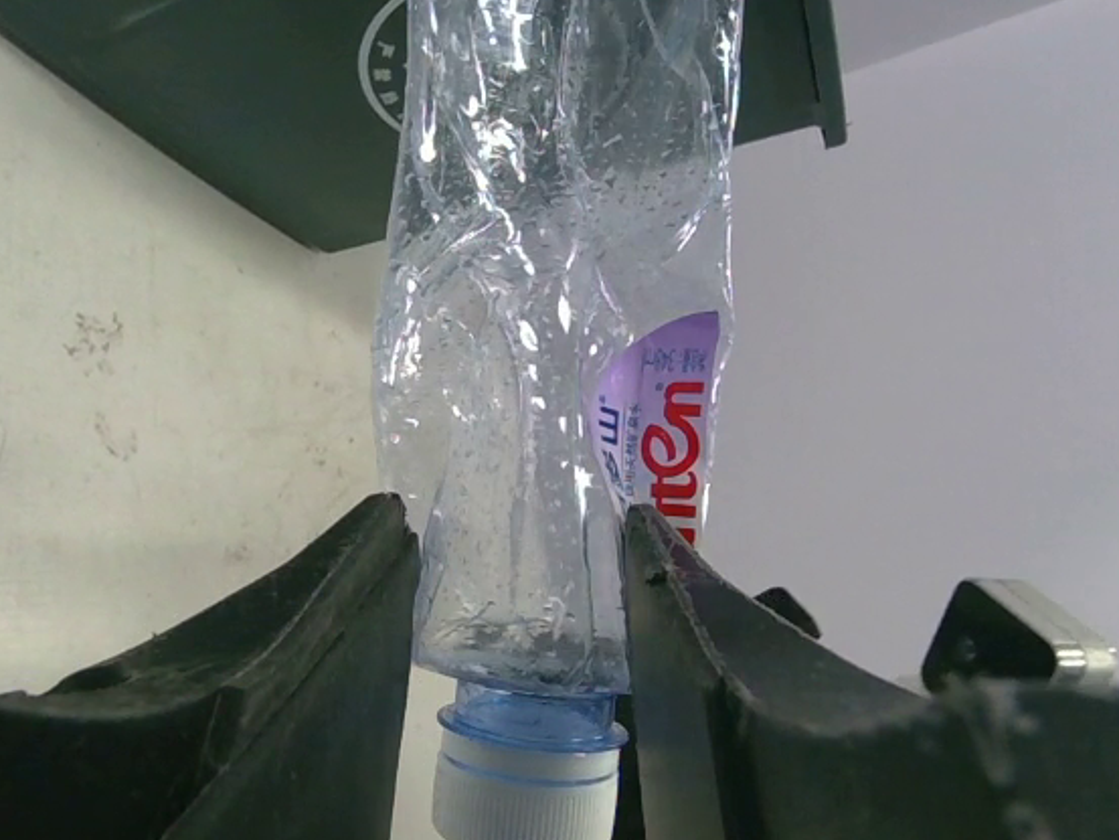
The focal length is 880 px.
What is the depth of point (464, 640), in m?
0.14
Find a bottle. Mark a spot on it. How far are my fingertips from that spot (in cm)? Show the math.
Where the fingertips would meet: at (515, 517), depth ≈ 14.9 cm
Bottle: at (553, 320), depth ≈ 14.4 cm
Ahead = object depth − fingertip depth = 14.4 − 14.9 = -0.5 cm
Right of the fingertips ≈ 0.6 cm
Down from the fingertips ≈ -3.3 cm
Straight-line distance = √(ahead² + right² + down²) = √((-0.5)² + 0.6² + (-3.3)²) = 3.4 cm
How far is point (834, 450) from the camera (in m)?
0.82
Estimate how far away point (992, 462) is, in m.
0.77
